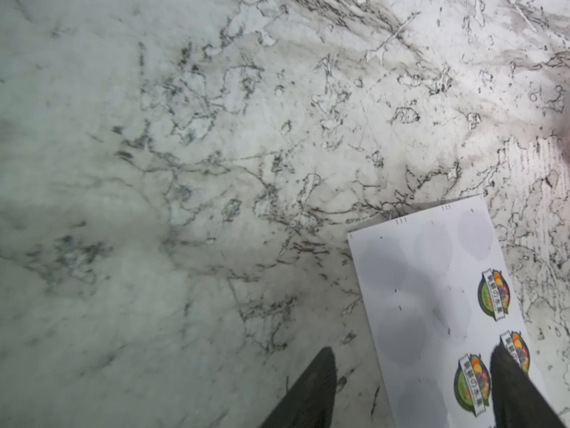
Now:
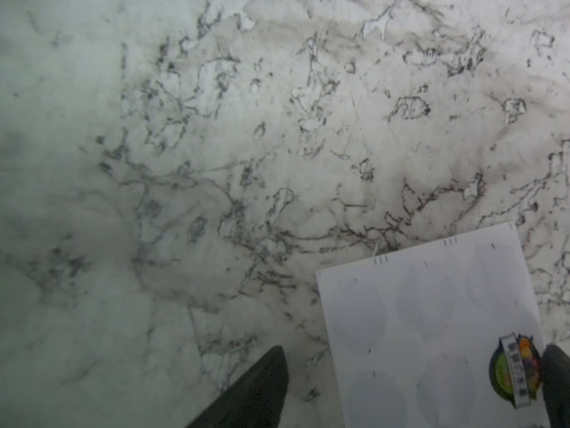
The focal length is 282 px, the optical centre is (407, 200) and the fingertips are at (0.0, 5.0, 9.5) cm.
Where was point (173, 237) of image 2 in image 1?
[207, 218]
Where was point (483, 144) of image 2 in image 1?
[457, 142]
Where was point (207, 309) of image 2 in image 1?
[247, 279]
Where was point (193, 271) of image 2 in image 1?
[230, 247]
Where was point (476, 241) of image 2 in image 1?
[461, 207]
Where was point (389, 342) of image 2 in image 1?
[410, 282]
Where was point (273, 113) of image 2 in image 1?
[297, 113]
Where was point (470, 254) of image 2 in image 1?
[459, 216]
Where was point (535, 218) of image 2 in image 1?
[493, 191]
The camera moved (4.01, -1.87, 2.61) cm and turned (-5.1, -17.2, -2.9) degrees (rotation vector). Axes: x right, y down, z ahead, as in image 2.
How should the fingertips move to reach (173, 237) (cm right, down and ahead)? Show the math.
In image 1: (207, 218)
Lens distortion: small
Corrected for the turn = (207, 218) rotated by (5.1, 17.2, 2.9) degrees = (315, 185)
Shift in x = 315 − 173 = 142 px
Pixels from centre = 315 − 407 = -92 px
Depth = (focal length × move right − pixels from centre × move ahead) / shift = (282 × 4.01 − (-92) × 2.61) / 142 = (1130.82 − (-240.12)) / 142 = 1370.94 / 142 = 9.7 cm
Right of the camera = (x − centre x) × depth / focal length = (173 − 407) × 9.7 / 282 = -8.0 cm
Down from the camera = (y − centre y) × depth / focal length = (237 − 200) × 9.7 / 282 = 1.3 cm
Offset = (right, down, depth) − fingertips = (-8.0, 1.3, 9.7) − (0.0, 5.0, 9.5) = (-8.0, -3.7, 0.2) cm
Between the fingers? no
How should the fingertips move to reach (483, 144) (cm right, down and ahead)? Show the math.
In image 1: (457, 142)
Lens distortion: small
Corrected for the turn = (457, 142) rotated by (5.1, 17.2, 2.9) degrees = (559, 112)
Shift in x = 559 − 483 = 76 px
Pixels from centre = 559 − 407 = 152 px
Depth = (focal length × move right − pixels from centre × move ahead) / shift = (282 × 4.01 − 152 × 2.61) / 76 = (1130.82 − 396.72) / 76 = 734.1 / 76 = 9.7 cm
Right of the camera = (x − centre x) × depth / focal length = (483 − 407) × 9.7 / 282 = 2.6 cm
Down from the camera = (y − centre y) × depth / focal length = (144 − 200) × 9.7 / 282 = -1.9 cm
Offset = (right, down, depth) − fingertips = (2.6, -1.9, 9.7) − (0.0, 5.0, 9.5) = (2.6, -6.9, 0.2) cm
Between the fingers? no
